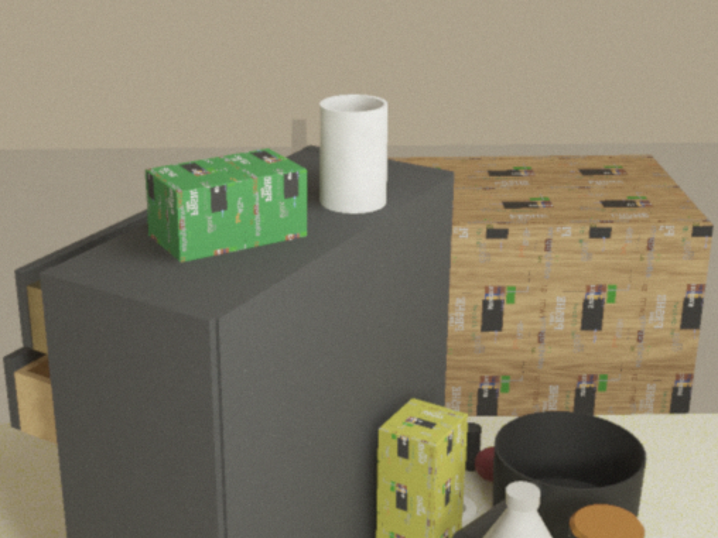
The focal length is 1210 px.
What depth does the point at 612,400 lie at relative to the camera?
102.16 inches

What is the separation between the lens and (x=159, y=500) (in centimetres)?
106.7

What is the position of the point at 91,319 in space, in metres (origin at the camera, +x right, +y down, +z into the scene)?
(-0.230, 0.044, 1.033)

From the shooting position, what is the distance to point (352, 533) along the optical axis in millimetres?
1267

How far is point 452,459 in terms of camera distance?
1241 millimetres

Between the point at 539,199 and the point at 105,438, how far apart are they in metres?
1.636

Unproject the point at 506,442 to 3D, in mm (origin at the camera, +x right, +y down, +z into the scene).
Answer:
(174, 205, 1440)

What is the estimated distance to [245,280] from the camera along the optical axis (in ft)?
3.404

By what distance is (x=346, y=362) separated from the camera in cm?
117.5

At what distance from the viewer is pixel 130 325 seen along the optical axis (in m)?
1.010

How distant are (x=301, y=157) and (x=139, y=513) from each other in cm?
45.5

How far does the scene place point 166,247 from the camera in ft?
3.595

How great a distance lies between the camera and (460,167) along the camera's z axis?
276.3 centimetres

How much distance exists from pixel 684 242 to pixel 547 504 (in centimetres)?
125.9

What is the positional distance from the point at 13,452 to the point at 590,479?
0.724m

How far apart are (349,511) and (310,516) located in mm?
85

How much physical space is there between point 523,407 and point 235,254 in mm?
1601

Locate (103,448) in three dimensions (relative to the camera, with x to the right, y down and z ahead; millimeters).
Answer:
(-229, 161, 1082)
